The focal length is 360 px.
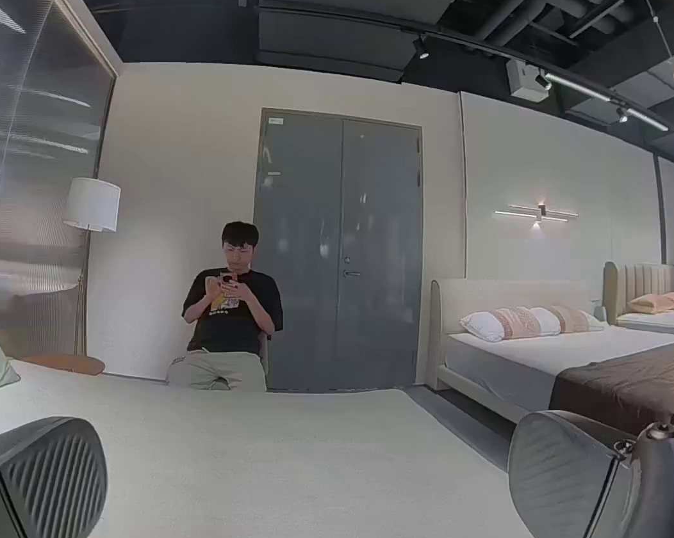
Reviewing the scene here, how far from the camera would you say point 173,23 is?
2706 mm

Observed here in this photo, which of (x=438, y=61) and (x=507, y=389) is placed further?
(x=438, y=61)

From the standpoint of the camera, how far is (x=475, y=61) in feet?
10.874

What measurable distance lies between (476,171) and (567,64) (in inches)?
85.39

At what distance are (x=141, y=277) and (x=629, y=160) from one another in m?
5.810

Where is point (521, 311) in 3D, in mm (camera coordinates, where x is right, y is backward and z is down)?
(1536, -2799, 376)

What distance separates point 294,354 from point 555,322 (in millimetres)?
2208

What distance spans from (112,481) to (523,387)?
6.578ft

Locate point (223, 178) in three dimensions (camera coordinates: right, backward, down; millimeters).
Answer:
(-916, -2777, -729)

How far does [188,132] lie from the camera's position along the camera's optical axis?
2723 millimetres

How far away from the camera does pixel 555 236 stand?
11.151 feet

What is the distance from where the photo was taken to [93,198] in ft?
6.061

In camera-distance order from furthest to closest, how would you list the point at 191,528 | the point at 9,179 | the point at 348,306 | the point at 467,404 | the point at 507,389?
the point at 348,306, the point at 467,404, the point at 507,389, the point at 9,179, the point at 191,528

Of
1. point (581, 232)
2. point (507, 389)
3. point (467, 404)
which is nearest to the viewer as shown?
point (507, 389)

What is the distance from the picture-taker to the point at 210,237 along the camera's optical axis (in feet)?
9.007

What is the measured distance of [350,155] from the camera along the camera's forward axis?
301.2 cm

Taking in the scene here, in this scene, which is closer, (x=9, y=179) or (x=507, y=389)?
(x=9, y=179)

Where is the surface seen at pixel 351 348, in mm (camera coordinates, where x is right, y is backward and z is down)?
(124, -3003, 664)

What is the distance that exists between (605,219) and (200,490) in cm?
467.9

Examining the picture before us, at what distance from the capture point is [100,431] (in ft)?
2.529

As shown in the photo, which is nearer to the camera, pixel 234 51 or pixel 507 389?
pixel 507 389

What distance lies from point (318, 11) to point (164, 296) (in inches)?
95.86

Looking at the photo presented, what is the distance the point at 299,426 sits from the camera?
1021 millimetres
